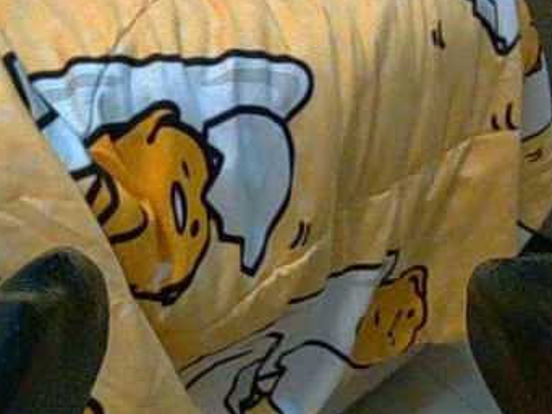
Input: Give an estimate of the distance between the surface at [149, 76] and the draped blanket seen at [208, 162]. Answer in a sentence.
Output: The straight-line distance between the surface at [149, 76] and the draped blanket seen at [208, 162] is 6 centimetres.
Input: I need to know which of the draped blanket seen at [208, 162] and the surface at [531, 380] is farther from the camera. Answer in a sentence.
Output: As for the draped blanket seen at [208, 162] and the surface at [531, 380], the farther away is the draped blanket seen at [208, 162].
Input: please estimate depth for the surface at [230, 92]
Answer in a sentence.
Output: The depth at the surface at [230, 92] is 43 centimetres.
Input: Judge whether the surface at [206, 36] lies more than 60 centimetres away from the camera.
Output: No
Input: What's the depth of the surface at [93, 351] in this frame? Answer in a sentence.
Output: By my estimate, the surface at [93, 351] is 10 centimetres from the camera.
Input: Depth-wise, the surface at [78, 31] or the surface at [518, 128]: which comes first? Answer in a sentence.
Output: Of the two, the surface at [78, 31] and the surface at [518, 128], the one nearest the camera is the surface at [78, 31].
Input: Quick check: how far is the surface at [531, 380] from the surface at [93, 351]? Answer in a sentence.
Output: The surface at [93, 351] lies at a distance from the surface at [531, 380] of about 6 centimetres.
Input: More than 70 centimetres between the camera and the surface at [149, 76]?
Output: No
